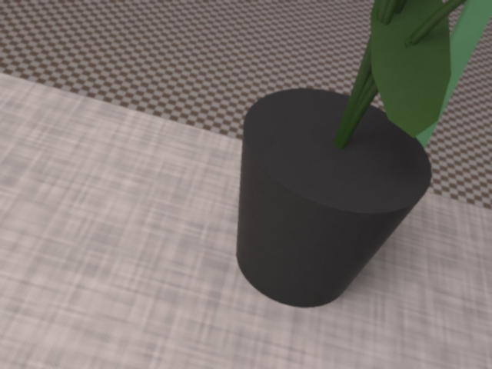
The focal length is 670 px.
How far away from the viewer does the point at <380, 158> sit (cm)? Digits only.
28.4
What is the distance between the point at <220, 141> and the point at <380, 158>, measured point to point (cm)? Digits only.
13.1
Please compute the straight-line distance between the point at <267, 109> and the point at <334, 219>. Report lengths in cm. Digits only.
6.3
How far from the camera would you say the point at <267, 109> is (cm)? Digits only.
29.3
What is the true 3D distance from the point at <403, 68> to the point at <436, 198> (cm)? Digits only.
17.2
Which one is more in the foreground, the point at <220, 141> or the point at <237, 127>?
point at <220, 141>
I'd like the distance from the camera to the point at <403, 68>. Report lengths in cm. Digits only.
24.1
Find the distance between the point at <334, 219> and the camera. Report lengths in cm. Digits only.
25.8
